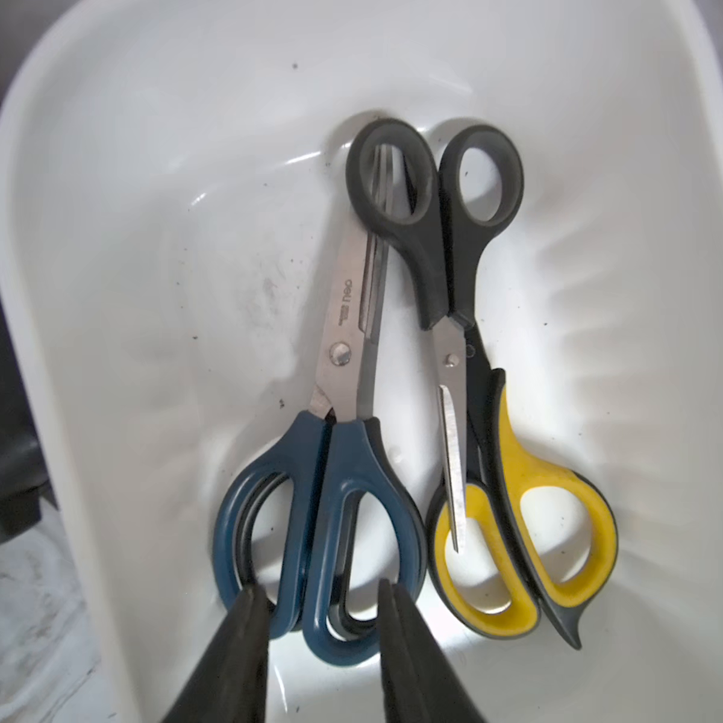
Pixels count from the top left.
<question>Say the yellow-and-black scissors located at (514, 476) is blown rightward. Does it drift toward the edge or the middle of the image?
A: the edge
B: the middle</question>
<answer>A</answer>
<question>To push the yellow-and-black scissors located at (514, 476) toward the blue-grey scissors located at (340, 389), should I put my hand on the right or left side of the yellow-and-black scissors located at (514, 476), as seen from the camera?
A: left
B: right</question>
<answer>B</answer>
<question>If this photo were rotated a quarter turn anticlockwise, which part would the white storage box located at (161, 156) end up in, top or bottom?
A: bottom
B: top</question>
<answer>A</answer>
